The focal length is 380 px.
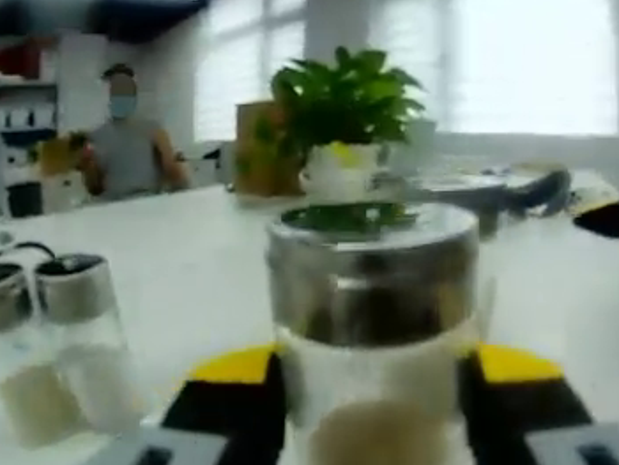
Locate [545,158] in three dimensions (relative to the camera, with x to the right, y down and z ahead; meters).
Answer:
(1.387, -0.416, 1.825)

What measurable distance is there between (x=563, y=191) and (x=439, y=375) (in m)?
0.64

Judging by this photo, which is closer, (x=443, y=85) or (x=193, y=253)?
(x=193, y=253)

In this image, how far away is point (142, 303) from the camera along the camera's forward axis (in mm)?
334

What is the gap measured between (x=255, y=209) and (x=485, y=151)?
1.80m

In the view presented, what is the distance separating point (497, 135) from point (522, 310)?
208.5 cm

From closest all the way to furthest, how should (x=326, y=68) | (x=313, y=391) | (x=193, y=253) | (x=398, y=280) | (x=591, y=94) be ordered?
(x=398, y=280)
(x=313, y=391)
(x=193, y=253)
(x=326, y=68)
(x=591, y=94)

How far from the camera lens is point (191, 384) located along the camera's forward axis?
3.71 inches

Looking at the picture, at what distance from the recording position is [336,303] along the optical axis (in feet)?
0.24

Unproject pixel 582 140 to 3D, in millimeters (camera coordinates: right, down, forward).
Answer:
(1563, -499, 1650)

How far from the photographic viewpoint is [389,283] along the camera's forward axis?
0.07m

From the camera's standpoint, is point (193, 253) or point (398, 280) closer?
point (398, 280)

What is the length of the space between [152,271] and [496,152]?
2.15 m

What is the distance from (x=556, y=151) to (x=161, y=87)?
4.75 metres

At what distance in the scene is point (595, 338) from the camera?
0.20m

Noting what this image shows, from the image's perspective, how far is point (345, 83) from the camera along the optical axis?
0.78 m

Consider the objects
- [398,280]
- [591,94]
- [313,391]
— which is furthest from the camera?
[591,94]

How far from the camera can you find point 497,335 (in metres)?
0.24

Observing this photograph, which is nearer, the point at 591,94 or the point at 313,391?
the point at 313,391

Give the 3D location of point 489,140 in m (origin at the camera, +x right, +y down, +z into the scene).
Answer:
(1.105, -0.559, 2.038)

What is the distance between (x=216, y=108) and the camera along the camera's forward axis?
381.8 cm

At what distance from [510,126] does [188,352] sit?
2.24 m

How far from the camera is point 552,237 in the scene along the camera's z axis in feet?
1.49
